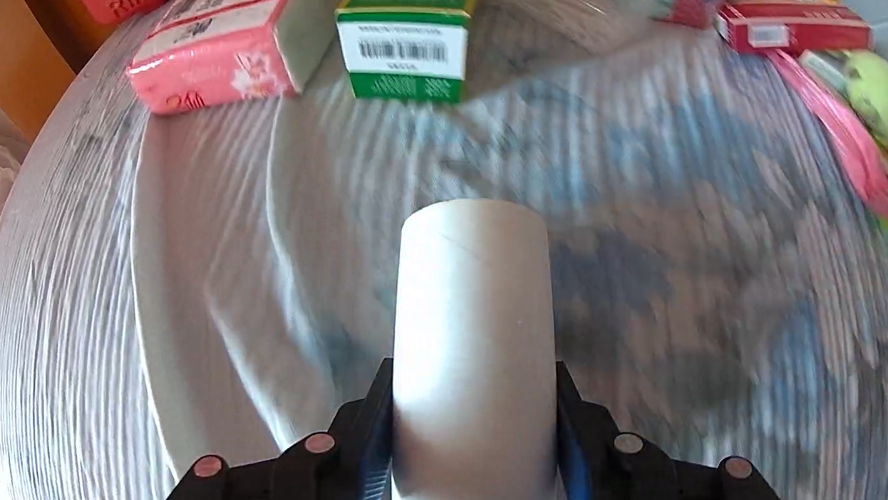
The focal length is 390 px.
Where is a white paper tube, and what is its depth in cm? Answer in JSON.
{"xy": [472, 472], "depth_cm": 7.8}
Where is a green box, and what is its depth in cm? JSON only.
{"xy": [406, 16], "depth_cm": 12.0}
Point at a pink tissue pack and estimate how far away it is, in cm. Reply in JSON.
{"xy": [253, 33], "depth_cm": 12.7}
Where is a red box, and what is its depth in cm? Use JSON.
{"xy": [754, 25], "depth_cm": 16.6}
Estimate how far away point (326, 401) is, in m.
0.12
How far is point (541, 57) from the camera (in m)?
0.18
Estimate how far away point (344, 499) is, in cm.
6.3
